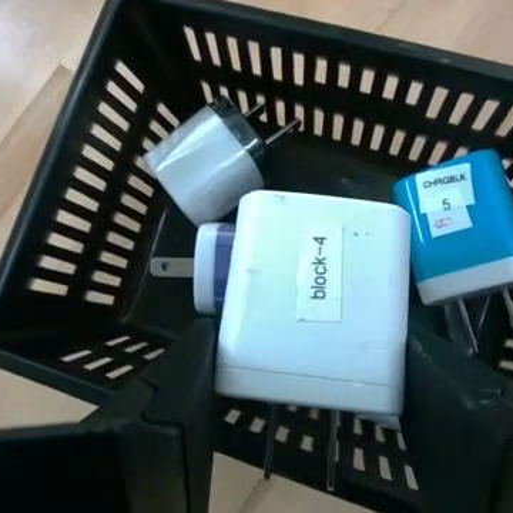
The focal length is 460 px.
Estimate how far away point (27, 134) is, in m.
0.186
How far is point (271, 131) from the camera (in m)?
0.166
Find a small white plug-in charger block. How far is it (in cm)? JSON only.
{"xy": [312, 328], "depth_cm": 8.9}
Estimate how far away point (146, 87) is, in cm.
14.7
